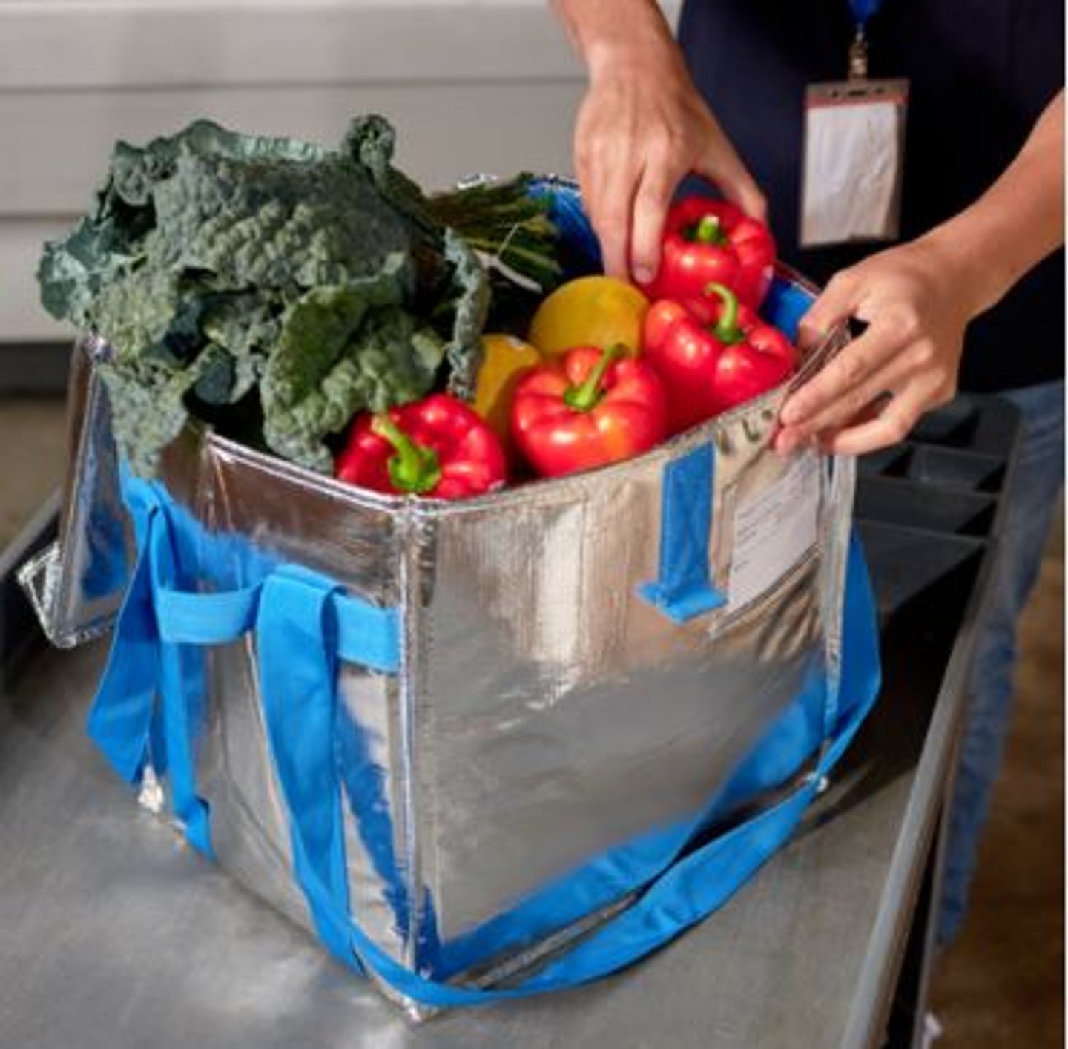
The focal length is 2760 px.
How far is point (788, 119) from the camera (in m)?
2.004
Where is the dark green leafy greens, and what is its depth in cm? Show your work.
Position in the image: (282, 283)
Opposite edges: (43, 300), (551, 262)
Span in pixels = √((551 - 43)² + (300 - 262)²) = 509 px
True span ≈ 26.9 cm
Depth = focal length × true span / span in pixels = 2760 × 26.9 / 509 = 145.9 cm
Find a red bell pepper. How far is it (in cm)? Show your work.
Position in the image: (423, 451)
Opposite edges: (344, 451), (502, 451)
Span in pixels = 502 - 344 = 158 px
True span ≈ 8.2 cm
Depth = focal length × true span / span in pixels = 2760 × 8.2 / 158 = 143.2 cm
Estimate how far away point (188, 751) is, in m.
1.582
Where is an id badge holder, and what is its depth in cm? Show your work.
Position in the image: (854, 158)
Opposite edges: (842, 242), (862, 36)
Span in pixels = √((862 - 842)² + (242 - 36)²) = 207 px
True span ≈ 14.7 cm
Depth = focal length × true span / span in pixels = 2760 × 14.7 / 207 = 196.0 cm
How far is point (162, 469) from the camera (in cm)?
148.2
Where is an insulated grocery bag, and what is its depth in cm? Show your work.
Position in the image: (472, 680)
Opposite edges: (55, 642), (869, 699)
Span in pixels = √((869 - 55)² + (699 - 642)²) = 816 px
True span ≈ 44.4 cm
Depth = focal length × true span / span in pixels = 2760 × 44.4 / 816 = 150.2 cm
